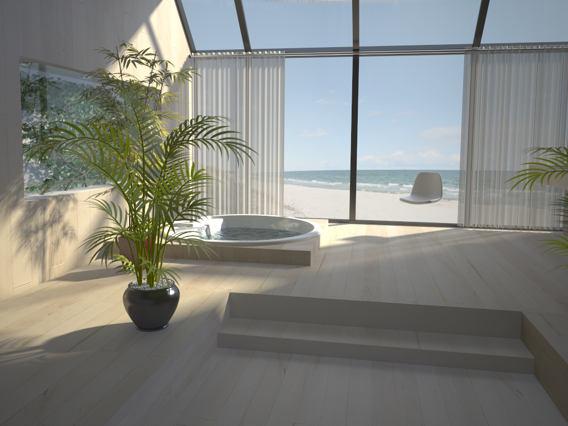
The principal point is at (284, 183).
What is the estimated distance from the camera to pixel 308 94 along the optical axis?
1606 cm

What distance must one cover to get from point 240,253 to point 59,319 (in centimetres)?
162

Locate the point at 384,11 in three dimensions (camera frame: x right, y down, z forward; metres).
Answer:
(3.19, -5.47, 15.66)

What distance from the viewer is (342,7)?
15815mm

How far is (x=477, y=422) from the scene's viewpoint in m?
2.25

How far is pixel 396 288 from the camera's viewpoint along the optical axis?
3.42 metres

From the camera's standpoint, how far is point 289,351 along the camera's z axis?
9.73 ft

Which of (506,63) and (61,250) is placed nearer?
(61,250)

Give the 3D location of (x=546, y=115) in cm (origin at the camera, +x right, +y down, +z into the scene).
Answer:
(294, -76, 551)

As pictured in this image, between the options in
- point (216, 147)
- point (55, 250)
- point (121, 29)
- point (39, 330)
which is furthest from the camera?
point (216, 147)

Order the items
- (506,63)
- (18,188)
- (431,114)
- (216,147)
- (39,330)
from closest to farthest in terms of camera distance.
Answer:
(39,330) → (18,188) → (506,63) → (216,147) → (431,114)

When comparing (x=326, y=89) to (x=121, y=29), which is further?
(x=326, y=89)

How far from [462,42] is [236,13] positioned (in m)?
7.09

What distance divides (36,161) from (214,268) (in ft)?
4.98

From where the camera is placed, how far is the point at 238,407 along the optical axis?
236 cm

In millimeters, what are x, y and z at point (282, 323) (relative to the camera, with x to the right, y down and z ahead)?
(-9, 913, 3200)

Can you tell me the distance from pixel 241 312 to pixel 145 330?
0.82 meters

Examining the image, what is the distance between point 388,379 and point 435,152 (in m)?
13.8

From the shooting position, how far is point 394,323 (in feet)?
10.2

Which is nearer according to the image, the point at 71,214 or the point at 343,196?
the point at 71,214

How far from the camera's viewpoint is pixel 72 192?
3.91 m

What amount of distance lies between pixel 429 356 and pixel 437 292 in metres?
0.62

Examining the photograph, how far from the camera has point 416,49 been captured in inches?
228
